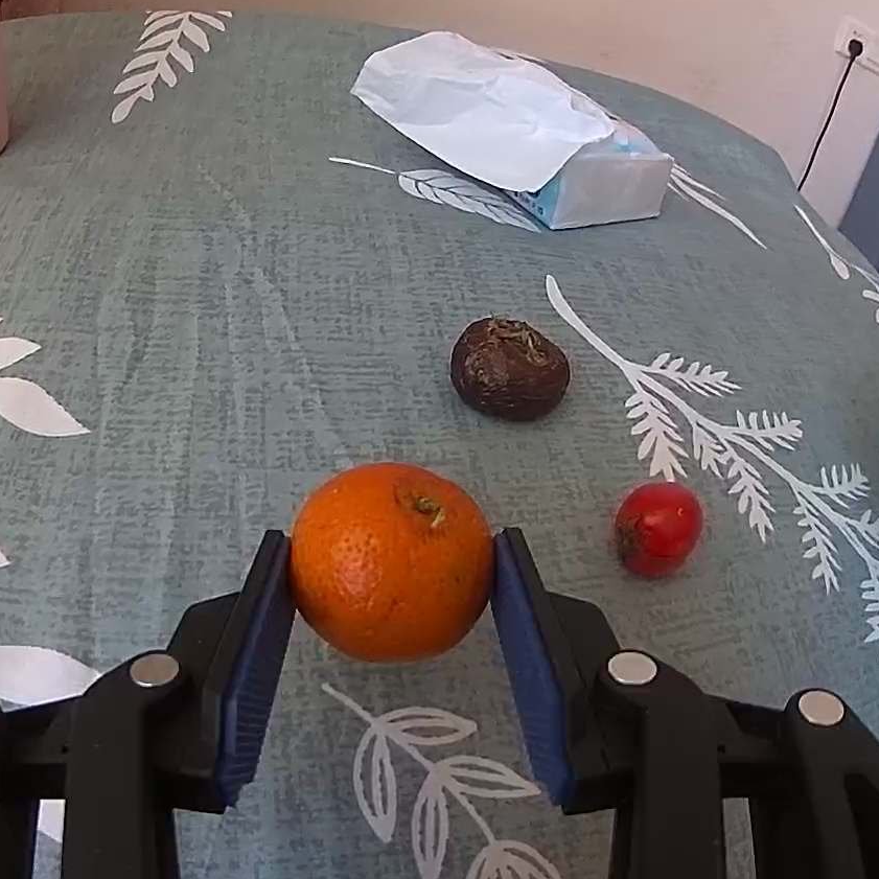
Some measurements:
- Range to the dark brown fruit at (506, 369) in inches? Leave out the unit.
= 7.9
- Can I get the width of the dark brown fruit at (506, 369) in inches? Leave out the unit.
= 1.6
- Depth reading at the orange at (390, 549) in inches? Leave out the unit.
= 4.1
